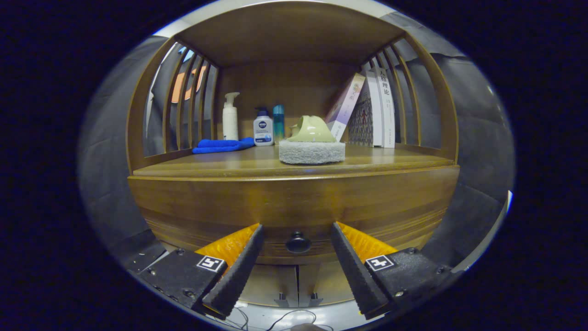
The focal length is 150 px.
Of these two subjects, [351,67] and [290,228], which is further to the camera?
[351,67]

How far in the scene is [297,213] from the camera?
134 mm

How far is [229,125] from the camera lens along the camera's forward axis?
47.9cm

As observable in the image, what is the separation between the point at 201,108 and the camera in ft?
1.185

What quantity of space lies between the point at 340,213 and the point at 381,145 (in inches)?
12.92

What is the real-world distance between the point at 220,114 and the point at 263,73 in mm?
271

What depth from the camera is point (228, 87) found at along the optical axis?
50.5 centimetres

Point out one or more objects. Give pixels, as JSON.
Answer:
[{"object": "green handle", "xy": [313, 132]}, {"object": "countertop", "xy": [220, 163]}]

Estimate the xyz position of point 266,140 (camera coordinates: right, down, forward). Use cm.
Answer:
(-11.6, -11.2, 52.7)

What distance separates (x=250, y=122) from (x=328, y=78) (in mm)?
409

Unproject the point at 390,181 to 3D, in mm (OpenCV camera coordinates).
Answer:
(96, 16, 132)

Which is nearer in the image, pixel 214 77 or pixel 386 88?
pixel 386 88

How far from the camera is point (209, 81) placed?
0.383 metres

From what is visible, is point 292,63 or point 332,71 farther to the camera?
point 332,71

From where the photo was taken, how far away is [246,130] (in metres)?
0.572

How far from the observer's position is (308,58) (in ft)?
1.248

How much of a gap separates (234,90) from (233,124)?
211mm

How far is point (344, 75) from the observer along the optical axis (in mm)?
510
